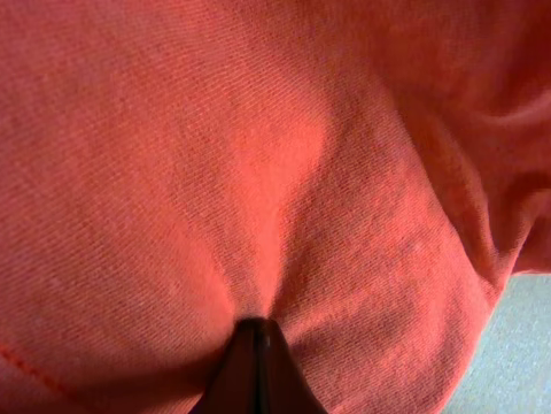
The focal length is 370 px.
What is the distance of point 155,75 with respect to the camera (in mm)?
63

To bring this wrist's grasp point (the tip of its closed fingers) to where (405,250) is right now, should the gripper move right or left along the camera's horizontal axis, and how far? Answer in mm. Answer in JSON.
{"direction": "right", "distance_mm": 40}

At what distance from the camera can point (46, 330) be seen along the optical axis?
2.42 inches

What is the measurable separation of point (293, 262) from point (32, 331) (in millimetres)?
54

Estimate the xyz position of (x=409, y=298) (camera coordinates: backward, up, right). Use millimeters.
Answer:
(-107, -26, 38)

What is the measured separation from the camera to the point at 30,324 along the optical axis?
6.0cm

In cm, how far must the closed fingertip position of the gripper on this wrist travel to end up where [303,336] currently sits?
1.2

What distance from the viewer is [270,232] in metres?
0.08

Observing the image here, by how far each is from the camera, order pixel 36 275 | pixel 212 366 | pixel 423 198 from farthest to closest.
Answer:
pixel 423 198 → pixel 212 366 → pixel 36 275

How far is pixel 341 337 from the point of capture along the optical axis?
101mm

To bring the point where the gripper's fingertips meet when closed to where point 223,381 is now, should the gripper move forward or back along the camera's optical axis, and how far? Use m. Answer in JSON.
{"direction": "back", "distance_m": 0.031}

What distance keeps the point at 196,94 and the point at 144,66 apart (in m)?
0.01

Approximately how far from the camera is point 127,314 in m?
0.07

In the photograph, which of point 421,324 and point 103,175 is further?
point 421,324

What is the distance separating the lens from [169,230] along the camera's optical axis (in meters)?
0.07

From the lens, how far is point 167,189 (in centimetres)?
6.8

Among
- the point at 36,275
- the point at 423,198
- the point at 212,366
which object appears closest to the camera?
the point at 36,275

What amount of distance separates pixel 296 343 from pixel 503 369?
157 mm

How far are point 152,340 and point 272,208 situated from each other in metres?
0.04

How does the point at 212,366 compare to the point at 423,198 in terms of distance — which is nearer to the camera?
the point at 212,366

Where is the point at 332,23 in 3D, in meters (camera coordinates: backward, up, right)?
(-0.081, 0.040, 0.012)

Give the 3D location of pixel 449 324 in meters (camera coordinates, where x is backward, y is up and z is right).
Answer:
(-0.116, -0.036, 0.054)

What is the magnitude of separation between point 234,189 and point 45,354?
0.147 feet

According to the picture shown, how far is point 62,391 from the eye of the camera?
0.217ft

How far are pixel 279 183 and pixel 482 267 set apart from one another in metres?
0.08

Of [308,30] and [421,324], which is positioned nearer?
[308,30]

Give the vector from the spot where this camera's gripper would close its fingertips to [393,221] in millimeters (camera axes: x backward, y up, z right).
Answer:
(-4, 30, 35)
